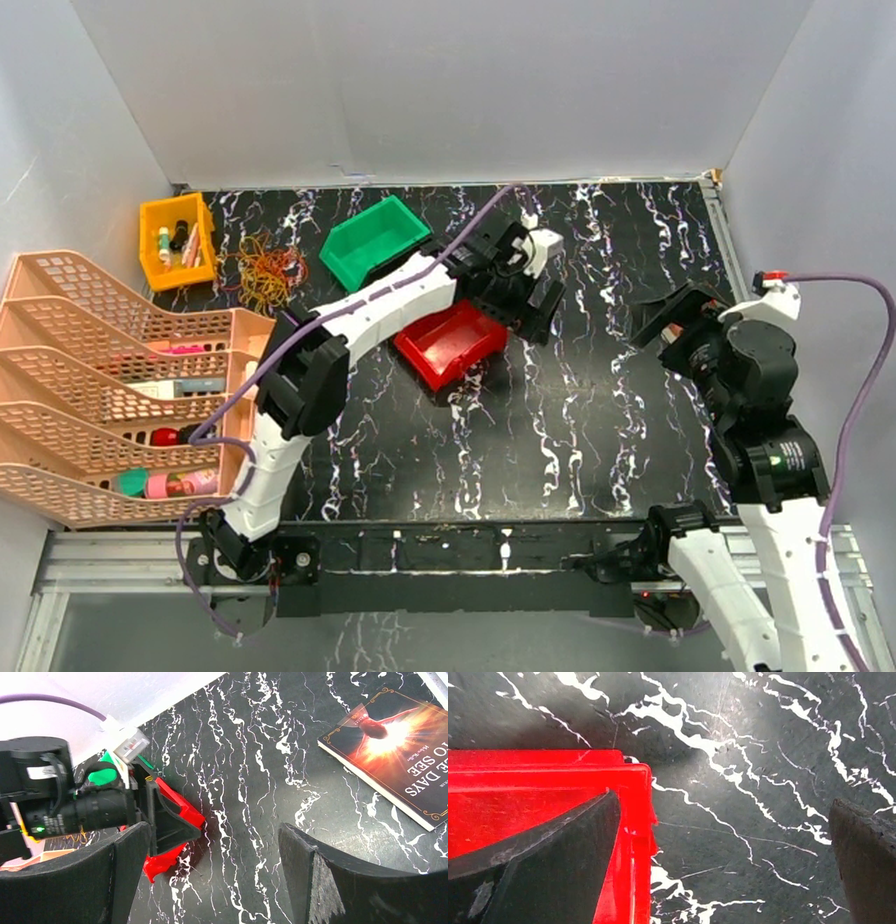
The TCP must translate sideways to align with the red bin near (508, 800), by 123 mm to the left.
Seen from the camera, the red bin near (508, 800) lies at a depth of 202 mm.
